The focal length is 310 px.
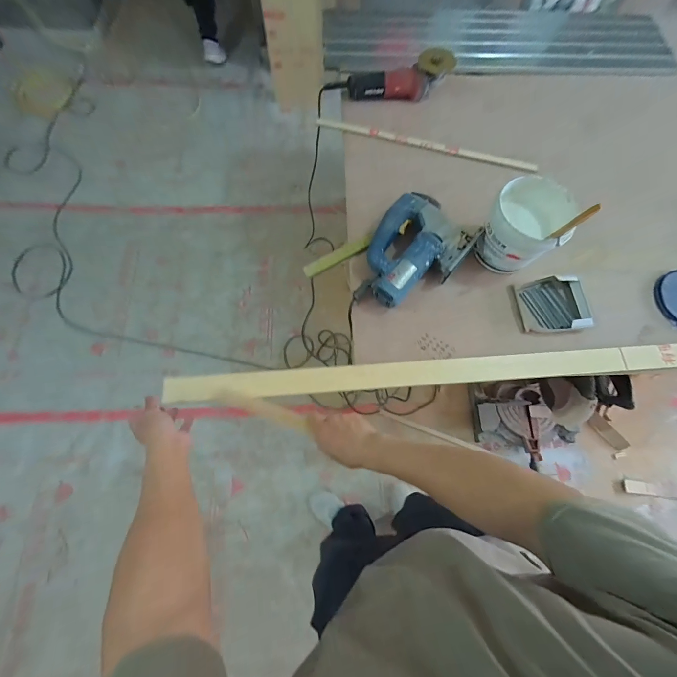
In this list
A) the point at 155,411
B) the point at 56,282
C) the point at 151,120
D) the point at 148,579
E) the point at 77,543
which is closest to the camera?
the point at 148,579

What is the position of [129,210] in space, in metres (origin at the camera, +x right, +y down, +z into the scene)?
(-1.117, -0.685, 1.648)

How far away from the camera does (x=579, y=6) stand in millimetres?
1613

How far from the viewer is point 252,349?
1.435 meters

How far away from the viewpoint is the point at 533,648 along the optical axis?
0.194 metres

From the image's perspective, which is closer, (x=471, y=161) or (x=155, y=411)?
(x=155, y=411)

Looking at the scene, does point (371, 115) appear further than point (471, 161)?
Yes

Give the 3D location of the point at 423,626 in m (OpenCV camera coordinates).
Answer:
(0.074, 0.250, 0.267)

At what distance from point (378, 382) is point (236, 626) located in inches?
43.17

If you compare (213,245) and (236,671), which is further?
(213,245)

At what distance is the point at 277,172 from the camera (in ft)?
5.666

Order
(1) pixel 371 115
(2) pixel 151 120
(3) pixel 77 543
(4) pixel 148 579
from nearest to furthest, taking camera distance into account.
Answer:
(4) pixel 148 579 < (1) pixel 371 115 < (3) pixel 77 543 < (2) pixel 151 120

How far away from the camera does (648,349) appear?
2.170ft

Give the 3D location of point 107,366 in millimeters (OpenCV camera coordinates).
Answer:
(-1042, 125, 1391)

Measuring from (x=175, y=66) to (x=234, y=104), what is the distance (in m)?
0.579

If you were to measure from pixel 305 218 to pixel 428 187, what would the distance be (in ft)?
2.194

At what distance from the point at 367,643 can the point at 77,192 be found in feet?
7.529

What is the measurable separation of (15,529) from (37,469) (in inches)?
8.33

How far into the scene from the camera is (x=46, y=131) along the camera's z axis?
68.64 inches

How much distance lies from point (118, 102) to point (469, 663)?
2.843 m

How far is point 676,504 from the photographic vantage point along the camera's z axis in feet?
4.207

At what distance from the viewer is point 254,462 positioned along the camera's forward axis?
127.4 centimetres

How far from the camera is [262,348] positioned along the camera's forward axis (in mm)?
1436
